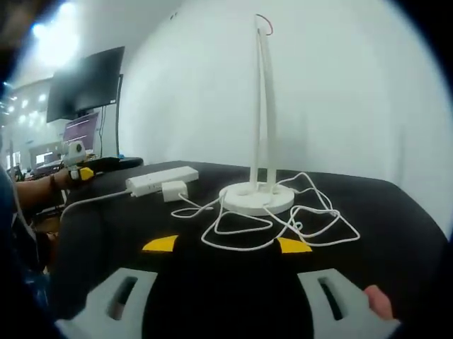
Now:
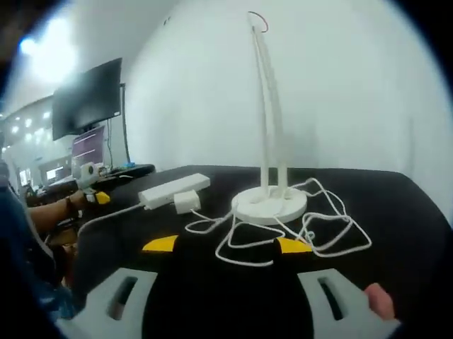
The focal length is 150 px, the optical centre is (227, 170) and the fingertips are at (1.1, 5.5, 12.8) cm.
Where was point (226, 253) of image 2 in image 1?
[211, 239]
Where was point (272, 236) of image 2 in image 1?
[260, 225]
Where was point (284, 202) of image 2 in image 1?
[272, 196]
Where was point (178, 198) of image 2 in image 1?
[166, 187]
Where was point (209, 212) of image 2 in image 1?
[196, 202]
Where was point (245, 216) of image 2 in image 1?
[232, 206]
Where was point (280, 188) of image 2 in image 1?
[268, 184]
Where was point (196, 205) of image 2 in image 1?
[183, 193]
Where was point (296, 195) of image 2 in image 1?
[284, 191]
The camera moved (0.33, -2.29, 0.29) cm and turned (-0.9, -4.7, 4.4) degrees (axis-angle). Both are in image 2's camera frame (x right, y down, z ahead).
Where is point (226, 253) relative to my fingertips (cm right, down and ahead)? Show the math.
Match in image 1: (211, 239)
Lens distortion: too large to triangulate
Depth by eye ≈ 16.5 cm
Right of the camera ≈ -0.2 cm
Down from the camera ≈ 10.3 cm
From the fingertips = (right, down, depth) − fingertips = (-0.2, 10.3, 16.5) − (1.1, 5.5, 12.8) = (-1.3, 4.8, 3.7) cm
Between the fingers? no
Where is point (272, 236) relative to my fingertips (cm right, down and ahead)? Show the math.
Match in image 1: (260, 225)
Lens distortion: too large to triangulate
Depth by eye ≈ 18.7 cm
Right of the camera ≈ 6.2 cm
Down from the camera ≈ 9.1 cm
From the fingertips = (right, down, depth) − fingertips = (6.2, 9.1, 18.7) − (1.1, 5.5, 12.8) = (5.1, 3.6, 5.9) cm
Between the fingers? no
